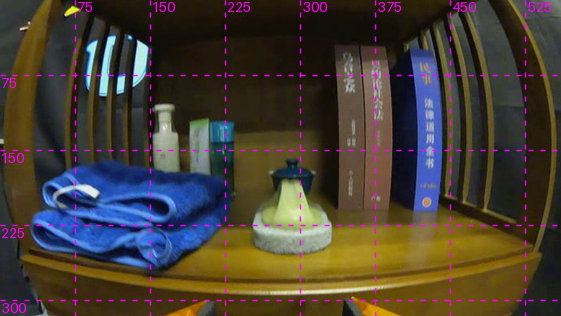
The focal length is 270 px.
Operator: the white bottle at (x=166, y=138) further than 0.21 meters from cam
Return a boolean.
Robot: true
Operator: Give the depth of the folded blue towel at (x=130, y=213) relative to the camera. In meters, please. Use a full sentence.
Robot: The folded blue towel at (x=130, y=213) appears at a camera distance of 0.193 meters.
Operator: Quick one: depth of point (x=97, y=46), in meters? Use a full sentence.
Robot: Seen from the camera, point (x=97, y=46) lies at a depth of 0.301 meters.
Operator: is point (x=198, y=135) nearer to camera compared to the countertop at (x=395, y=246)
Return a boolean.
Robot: false
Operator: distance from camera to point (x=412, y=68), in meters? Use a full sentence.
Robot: The distance from the camera to point (x=412, y=68) comes out to 0.325 meters.
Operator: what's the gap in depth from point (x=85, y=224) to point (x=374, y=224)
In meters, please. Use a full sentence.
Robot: Measured from the camera, point (x=374, y=224) sits behind point (x=85, y=224) by 0.105 meters.
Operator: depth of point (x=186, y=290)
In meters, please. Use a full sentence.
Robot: From the lens, point (x=186, y=290) is about 0.151 meters away.
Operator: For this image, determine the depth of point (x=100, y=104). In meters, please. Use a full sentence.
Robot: Point (x=100, y=104) sits 0.347 meters from the camera.
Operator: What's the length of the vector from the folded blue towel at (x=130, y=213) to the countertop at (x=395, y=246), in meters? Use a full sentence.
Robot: The segment joining the folded blue towel at (x=130, y=213) and the countertop at (x=395, y=246) has a length of 0.237 meters.
